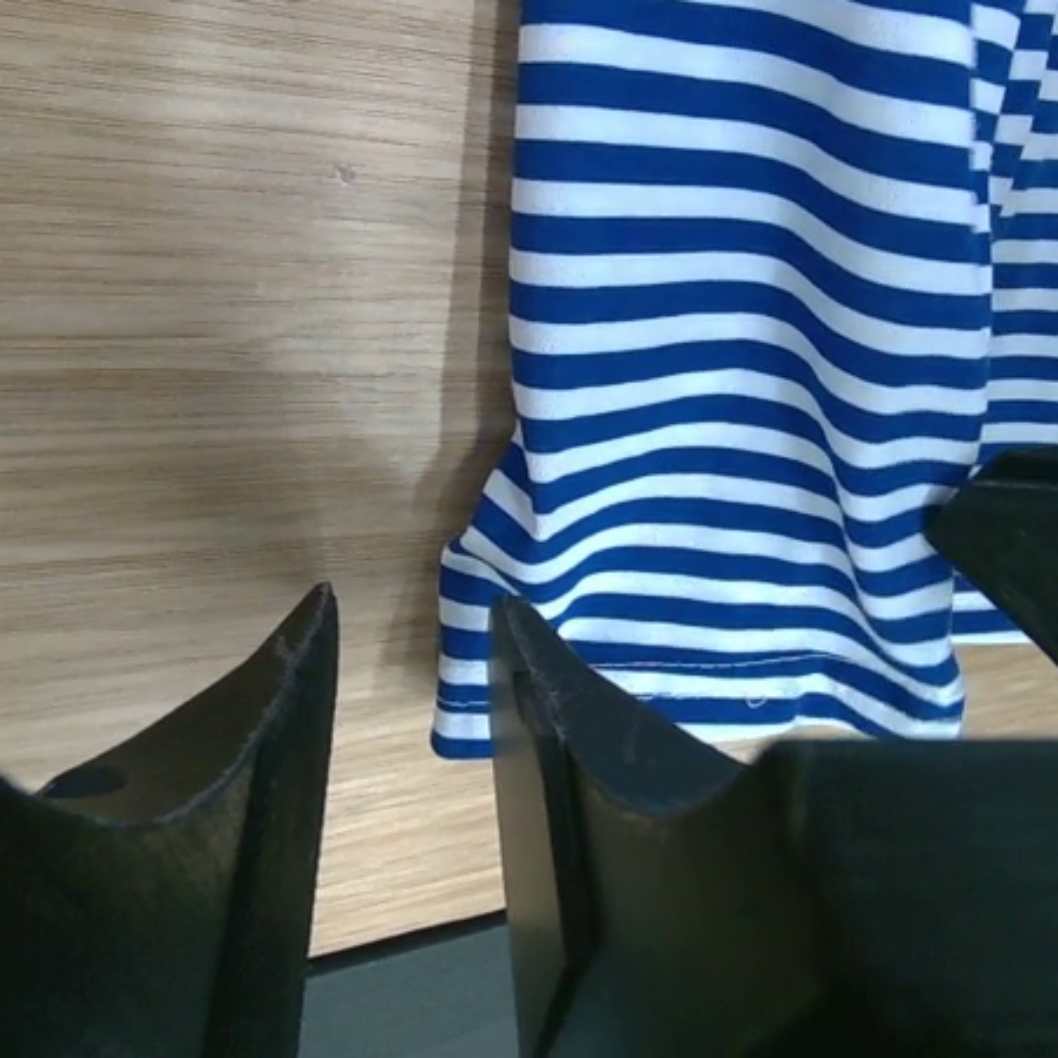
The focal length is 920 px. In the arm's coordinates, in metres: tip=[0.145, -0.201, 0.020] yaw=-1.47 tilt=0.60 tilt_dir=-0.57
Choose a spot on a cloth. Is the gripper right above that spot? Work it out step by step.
Cloth: at (850, 224)
Spot straight below the gripper: (390, 578)
Error right in the picture ~ 0.059 m
Error up in the picture ~ 0.061 m
Picture right, in the arm's axes = (cos(yaw), sin(yaw)) = (cos(-1.47), sin(-1.47)) = (0.101, -0.995)
Picture up, in the arm's axes = (-sin(yaw), cos(yaw)) = (0.995, 0.101)
Move = error right * picture right + error up * picture up = 0.059 * (0.101, -0.995) + 0.061 * (0.995, 0.101) = (0.067, -0.053) m
New position = tip + move = (0.145, -0.201) + (0.067, -0.053) = (0.212, -0.254) m
Length of the move = sqrt(0.067**2 + (-0.053)**2) = 0.085 m
Lined up (within 0.02 m)? 0.085 >= 0.02, so no
